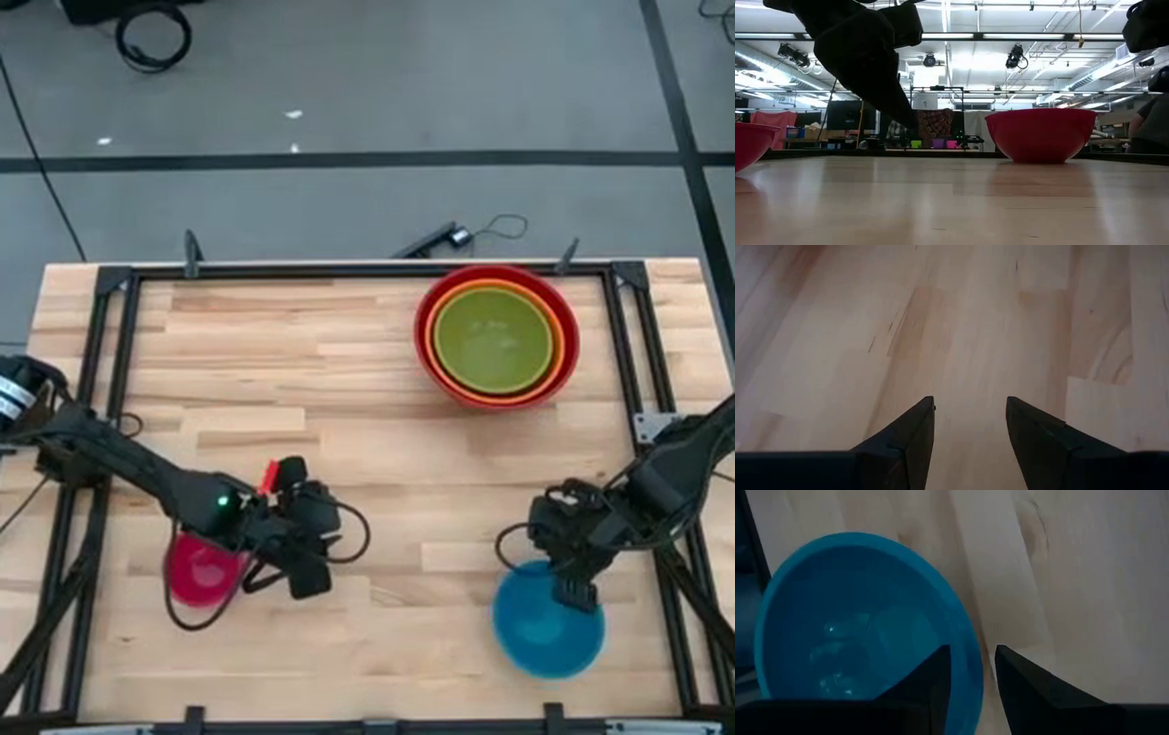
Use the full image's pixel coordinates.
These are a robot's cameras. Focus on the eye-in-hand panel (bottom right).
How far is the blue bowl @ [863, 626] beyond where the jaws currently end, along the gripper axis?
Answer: 2.6 inches in the pointing direction.
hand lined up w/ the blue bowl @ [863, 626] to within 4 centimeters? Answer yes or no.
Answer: no
